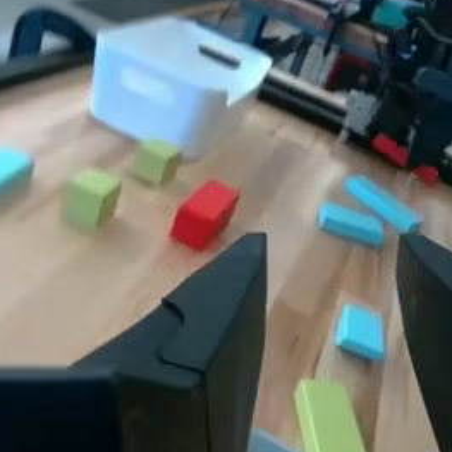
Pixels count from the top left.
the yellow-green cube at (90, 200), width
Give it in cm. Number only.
3.6

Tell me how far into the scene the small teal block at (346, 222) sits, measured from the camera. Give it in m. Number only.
0.512

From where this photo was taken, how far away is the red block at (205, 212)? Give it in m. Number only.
0.412

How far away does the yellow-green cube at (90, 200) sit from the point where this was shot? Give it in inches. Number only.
15.1

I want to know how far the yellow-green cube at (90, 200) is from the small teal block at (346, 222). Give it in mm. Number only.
230

